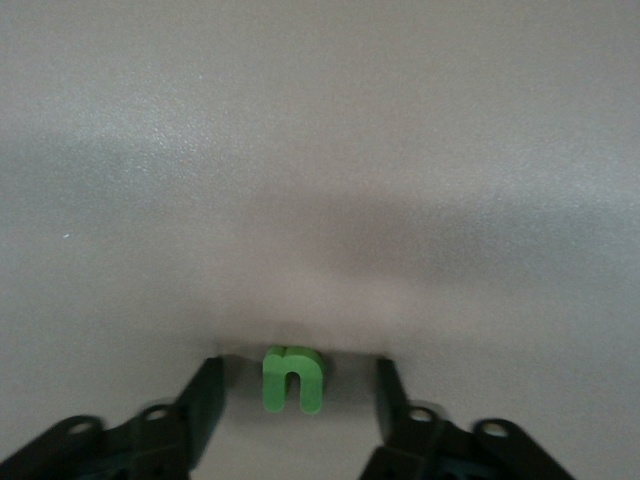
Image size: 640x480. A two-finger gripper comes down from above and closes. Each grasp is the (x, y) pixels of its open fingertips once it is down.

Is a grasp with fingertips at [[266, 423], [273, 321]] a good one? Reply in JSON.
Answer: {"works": true}

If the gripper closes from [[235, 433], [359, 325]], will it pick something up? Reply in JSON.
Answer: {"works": true}

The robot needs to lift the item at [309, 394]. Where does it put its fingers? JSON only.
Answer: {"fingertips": [[237, 373], [353, 378]]}

